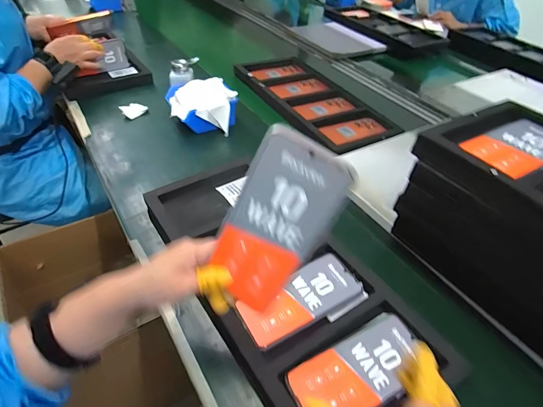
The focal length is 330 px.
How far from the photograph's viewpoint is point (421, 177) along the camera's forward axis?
43.4cm

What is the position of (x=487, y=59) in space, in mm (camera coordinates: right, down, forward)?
(779, -517, 1233)

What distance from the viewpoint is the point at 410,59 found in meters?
1.226

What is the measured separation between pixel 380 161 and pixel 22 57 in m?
0.854

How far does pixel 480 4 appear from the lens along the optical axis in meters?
1.515

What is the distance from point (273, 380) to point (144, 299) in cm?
17.0

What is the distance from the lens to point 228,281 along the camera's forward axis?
31.6cm

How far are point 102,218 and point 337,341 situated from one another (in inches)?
27.94

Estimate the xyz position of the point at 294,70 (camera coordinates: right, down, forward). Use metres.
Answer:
(0.068, -0.405, 1.025)

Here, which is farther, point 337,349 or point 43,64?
point 43,64

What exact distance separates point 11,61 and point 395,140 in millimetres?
882

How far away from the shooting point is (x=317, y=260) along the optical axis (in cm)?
49.1

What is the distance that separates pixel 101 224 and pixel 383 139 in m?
0.741

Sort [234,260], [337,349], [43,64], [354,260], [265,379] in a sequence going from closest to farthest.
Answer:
[234,260] < [265,379] < [337,349] < [354,260] < [43,64]

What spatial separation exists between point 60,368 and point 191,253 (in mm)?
180

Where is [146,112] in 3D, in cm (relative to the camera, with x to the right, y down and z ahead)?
(-30.6, -21.9, 80.2)

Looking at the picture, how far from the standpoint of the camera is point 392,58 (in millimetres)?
1234

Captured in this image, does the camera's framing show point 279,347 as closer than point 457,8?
Yes

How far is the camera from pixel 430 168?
1.381 ft

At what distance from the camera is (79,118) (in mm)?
809

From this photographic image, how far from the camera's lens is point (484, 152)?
418 mm

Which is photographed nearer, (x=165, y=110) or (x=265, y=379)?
(x=265, y=379)

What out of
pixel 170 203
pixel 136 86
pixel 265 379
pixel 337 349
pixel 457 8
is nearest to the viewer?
pixel 265 379
